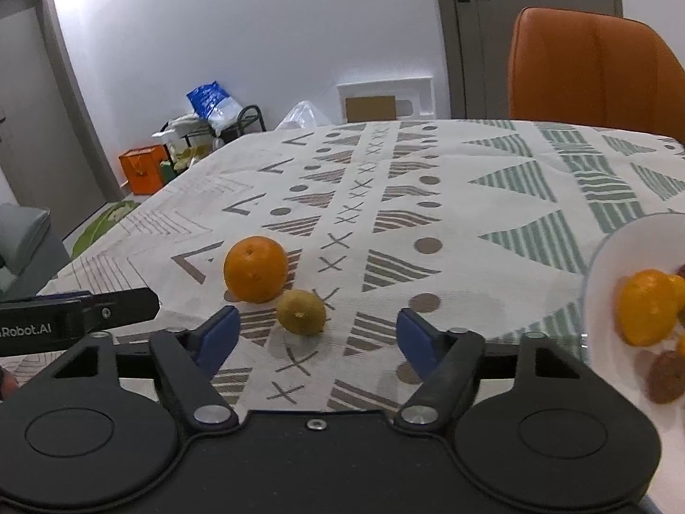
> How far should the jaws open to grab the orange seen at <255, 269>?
0.039 meters
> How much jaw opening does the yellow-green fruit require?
0.026 meters
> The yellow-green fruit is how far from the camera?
0.182 meters
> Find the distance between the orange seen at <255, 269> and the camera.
0.205 meters
